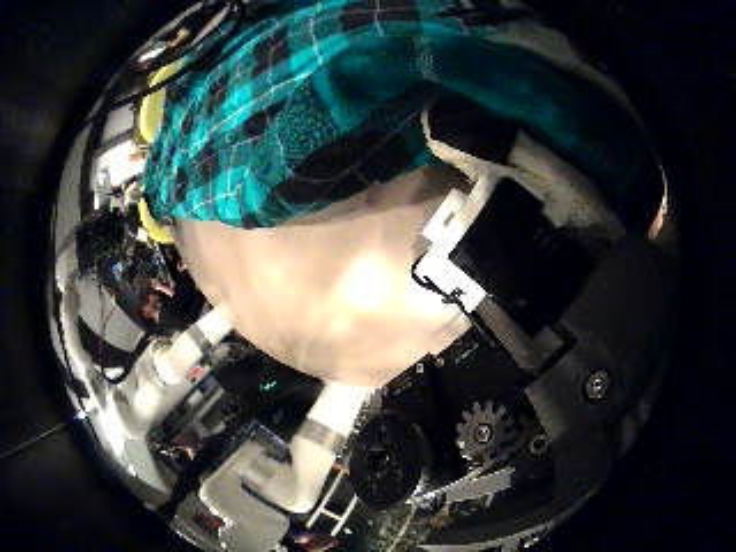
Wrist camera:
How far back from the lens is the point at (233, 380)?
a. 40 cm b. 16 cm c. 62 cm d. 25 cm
a.
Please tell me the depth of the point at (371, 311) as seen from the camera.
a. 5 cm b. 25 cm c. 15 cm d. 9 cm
c.
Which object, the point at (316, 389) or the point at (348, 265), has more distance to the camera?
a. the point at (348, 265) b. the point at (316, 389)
b.
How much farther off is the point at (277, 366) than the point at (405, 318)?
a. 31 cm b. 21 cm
a.
